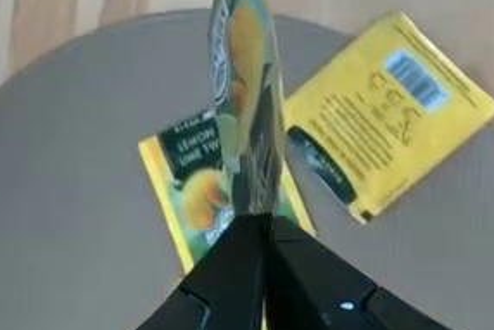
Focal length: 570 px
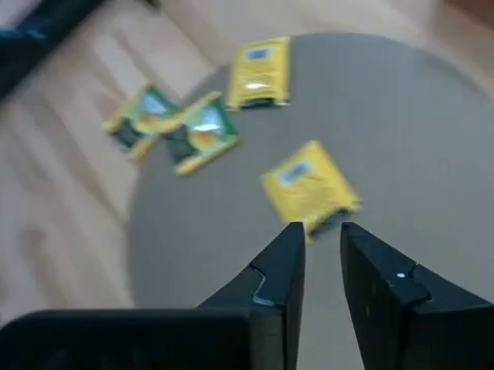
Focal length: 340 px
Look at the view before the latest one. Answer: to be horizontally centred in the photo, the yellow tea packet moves left.
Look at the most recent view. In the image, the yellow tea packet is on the left.
